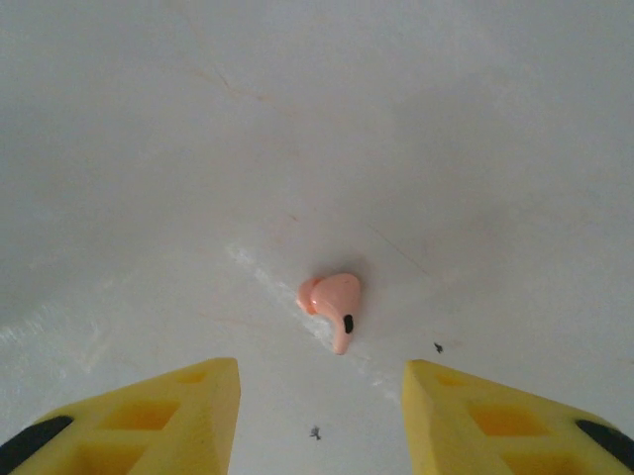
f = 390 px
Tell me how far it is between the tabletop near (149, 149) and the loose earbud near (332, 305). No need to be exact.
9 cm
Tell me how far it is between the spot at pixel (231, 82) and the spot at pixel (163, 273). No need to be exact.
8 cm
Tell me how far it is between the spot at pixel (70, 39) and the spot at pixel (218, 219). No need to be exact.
9 cm
Tell me how far it is between the spot at pixel (553, 178) and the spot at pixel (287, 217). No need to be exact.
8 cm
The tabletop near (149, 149) is how far from the camera? No need to be exact.
15 cm
